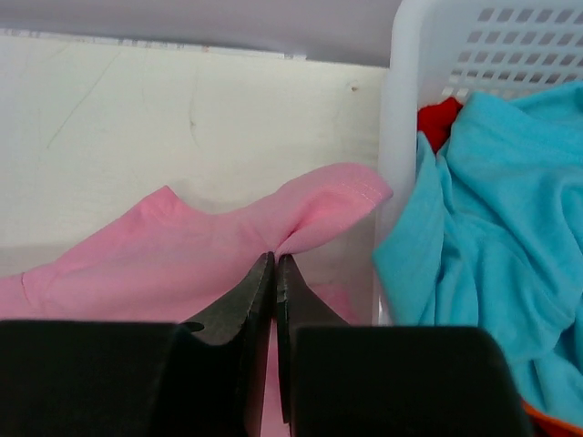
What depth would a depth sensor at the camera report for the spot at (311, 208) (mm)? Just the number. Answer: 159
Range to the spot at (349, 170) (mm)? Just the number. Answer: 163
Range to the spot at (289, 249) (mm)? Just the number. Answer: 150
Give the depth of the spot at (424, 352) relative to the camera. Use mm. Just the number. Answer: 32
